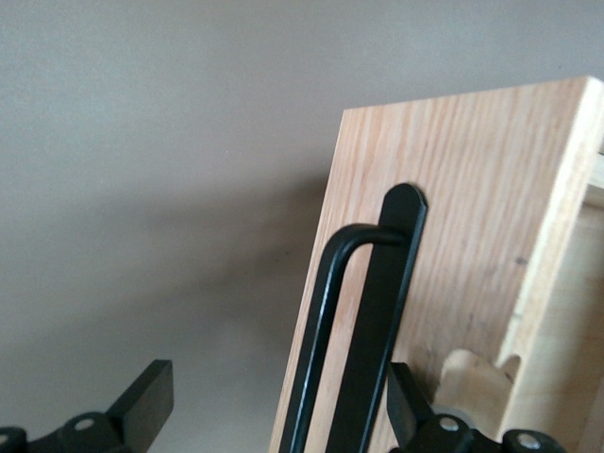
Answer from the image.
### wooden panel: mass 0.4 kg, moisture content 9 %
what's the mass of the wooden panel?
the wooden panel's mass is 0.4 kg.

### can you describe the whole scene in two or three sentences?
a pale wooden panel with visible grain stands tilted on the right side of the view, with a black handle and backplate fixed to its face. black gripper fingers poke in along the bottom, and a rounded wooden piece sits near the lower right. the background is a plain grey surface with a soft shadow on it.

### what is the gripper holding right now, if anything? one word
nothing

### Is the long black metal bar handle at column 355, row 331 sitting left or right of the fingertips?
right

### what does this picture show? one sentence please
a close-up of a light wooden panel with a black handle on it, against a plain grey background, with black gripper fingers at the bottom edge.

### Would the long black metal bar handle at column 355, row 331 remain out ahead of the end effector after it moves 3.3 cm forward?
no

